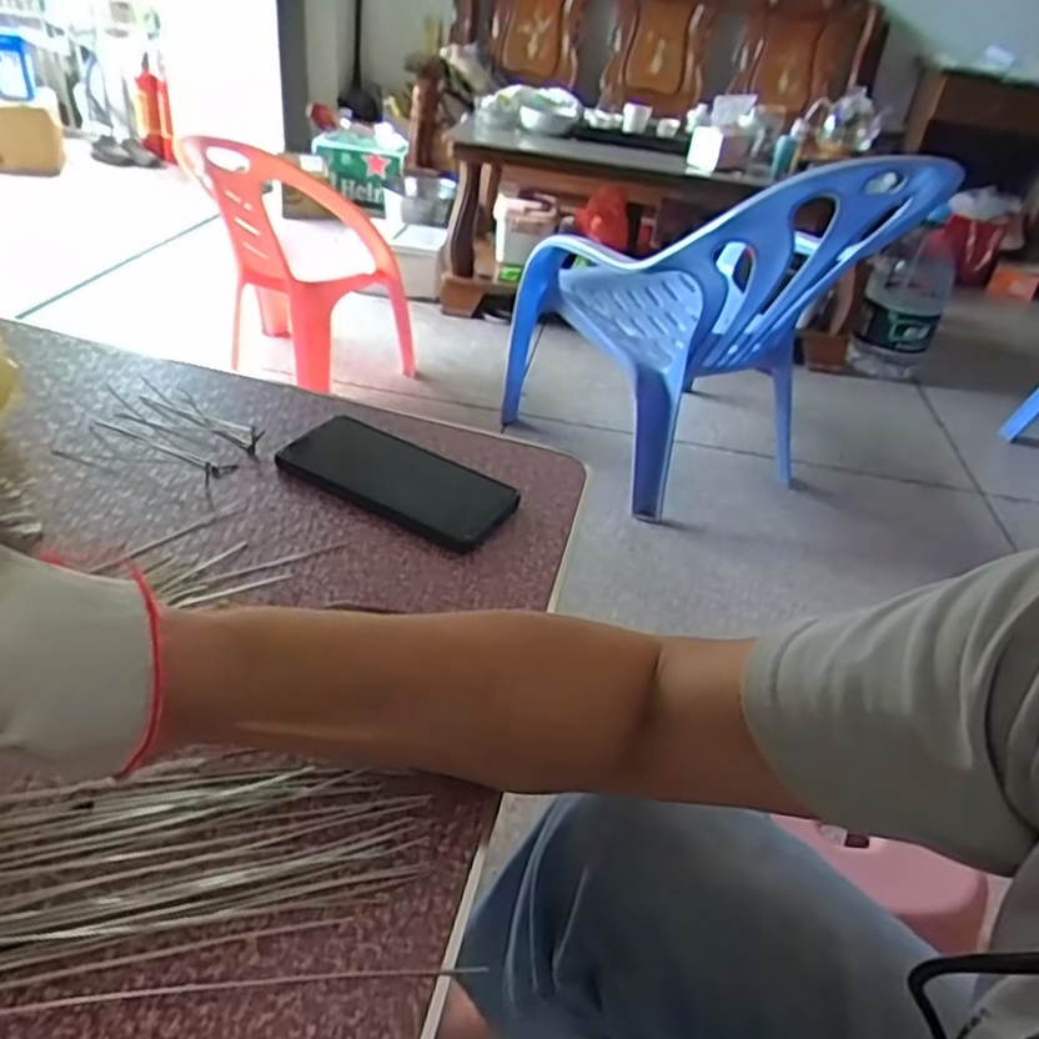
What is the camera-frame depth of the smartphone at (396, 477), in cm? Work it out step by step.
Edges: (293, 440), (500, 527)
Physical span across the line of sight ~ 15.9 cm
Span in the image = sqrt((500 - 293)**2 + (527 - 440)**2) = 225 px
Focal length ~ 810 px
Distance = focal length * physical span / span in the image = 810 * 15.9 / 225 = 57.2 cm
